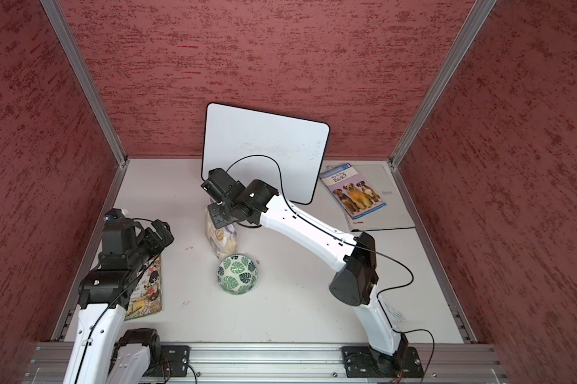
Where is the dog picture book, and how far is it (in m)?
(359, 199), 1.076 m
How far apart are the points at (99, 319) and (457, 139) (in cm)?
108.1
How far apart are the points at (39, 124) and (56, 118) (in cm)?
8.0
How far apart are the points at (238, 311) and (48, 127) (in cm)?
75.8
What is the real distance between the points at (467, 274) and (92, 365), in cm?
100.5
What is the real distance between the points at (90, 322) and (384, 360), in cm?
62.5
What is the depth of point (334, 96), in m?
1.04
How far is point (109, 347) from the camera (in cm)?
46.4
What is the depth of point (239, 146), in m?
1.00
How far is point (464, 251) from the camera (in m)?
0.88
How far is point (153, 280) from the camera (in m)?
0.89
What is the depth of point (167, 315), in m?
0.84
